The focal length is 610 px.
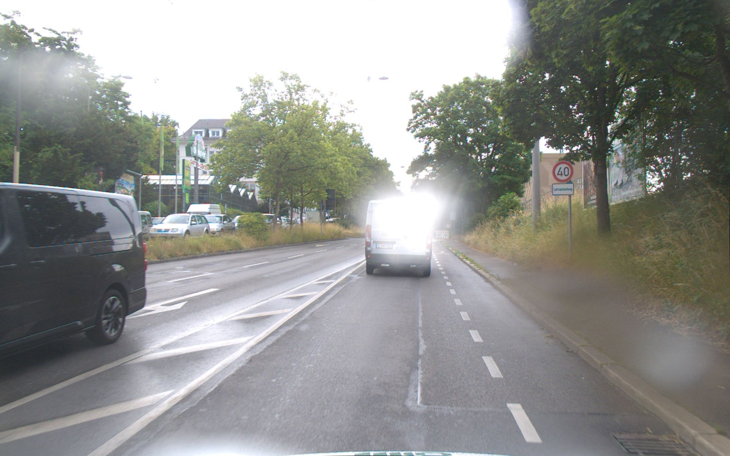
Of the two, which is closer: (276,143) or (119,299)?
(119,299)

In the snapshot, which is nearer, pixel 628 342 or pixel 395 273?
pixel 628 342

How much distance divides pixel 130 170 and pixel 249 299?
120 feet

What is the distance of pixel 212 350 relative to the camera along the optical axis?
7.05m

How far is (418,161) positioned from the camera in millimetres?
60213

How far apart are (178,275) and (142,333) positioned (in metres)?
9.29

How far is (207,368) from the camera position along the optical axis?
6217 mm

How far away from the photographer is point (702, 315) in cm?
861

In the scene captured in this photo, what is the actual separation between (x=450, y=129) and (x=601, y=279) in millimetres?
44457

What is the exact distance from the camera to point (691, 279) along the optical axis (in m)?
8.11

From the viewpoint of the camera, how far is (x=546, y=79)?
1673 centimetres

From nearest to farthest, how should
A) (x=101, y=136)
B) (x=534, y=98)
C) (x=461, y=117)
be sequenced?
1. (x=534, y=98)
2. (x=101, y=136)
3. (x=461, y=117)

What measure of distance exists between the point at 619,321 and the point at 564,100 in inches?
538

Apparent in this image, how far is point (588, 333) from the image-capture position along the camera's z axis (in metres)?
8.21

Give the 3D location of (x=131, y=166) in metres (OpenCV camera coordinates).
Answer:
(-17.75, -4.09, 45.45)

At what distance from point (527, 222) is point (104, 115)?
31557 mm

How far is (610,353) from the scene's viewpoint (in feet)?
23.0

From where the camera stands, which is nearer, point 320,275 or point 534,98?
point 320,275

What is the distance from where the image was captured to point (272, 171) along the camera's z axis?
136 feet

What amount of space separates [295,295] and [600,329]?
619cm

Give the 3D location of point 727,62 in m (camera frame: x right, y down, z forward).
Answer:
(6.54, -2.84, 11.27)

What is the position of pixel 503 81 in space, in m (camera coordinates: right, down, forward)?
(3.72, -3.83, 17.28)

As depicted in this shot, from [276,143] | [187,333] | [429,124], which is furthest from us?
[429,124]
